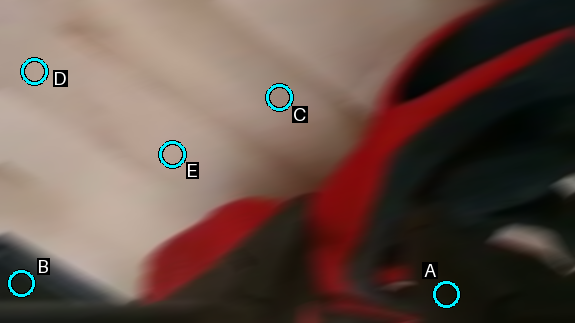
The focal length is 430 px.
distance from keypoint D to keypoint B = 0.15 metres.
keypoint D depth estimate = 0.20 metres.
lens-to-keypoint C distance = 0.17 metres.
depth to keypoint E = 0.20 metres.
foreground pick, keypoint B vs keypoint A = Keypoint A.
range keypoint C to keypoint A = 0.11 metres.
